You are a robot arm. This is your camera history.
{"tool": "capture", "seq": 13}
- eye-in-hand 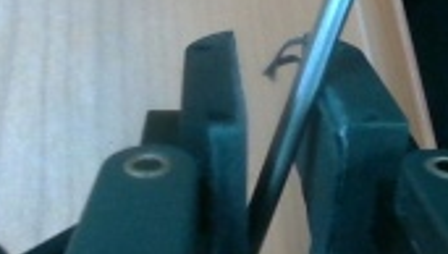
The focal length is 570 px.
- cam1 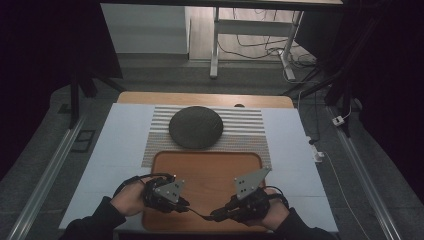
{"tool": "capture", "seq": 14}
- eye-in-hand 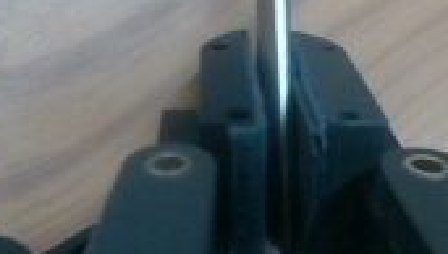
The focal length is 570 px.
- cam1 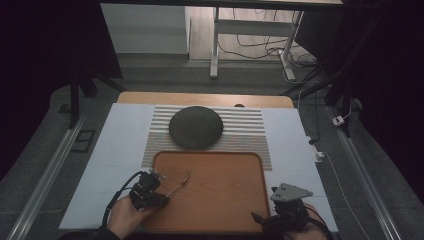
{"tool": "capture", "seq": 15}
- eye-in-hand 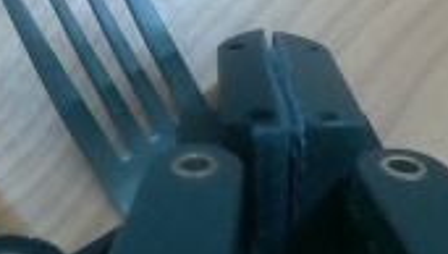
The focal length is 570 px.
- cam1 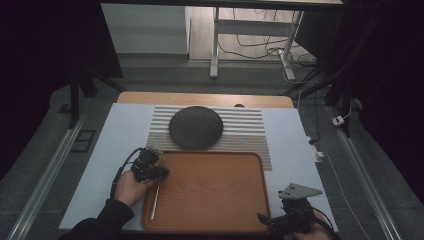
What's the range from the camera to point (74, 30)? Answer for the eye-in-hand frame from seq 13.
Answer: Looks like 18 centimetres.
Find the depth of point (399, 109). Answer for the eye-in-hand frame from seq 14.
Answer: Close to 12 centimetres.
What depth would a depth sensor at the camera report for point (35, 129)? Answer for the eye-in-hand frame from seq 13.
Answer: Point (35, 129) sits about 17 centimetres away.
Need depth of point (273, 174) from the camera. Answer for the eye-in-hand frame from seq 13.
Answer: Around 9 centimetres.
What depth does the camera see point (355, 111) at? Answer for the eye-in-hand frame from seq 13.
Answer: About 8 centimetres from the camera.
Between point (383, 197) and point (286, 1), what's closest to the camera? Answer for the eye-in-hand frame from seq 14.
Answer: Point (383, 197) is in front.
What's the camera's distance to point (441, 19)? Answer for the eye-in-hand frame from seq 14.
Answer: It's roughly 12 centimetres from the lens.
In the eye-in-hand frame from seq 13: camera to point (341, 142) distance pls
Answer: About 8 centimetres from the camera.
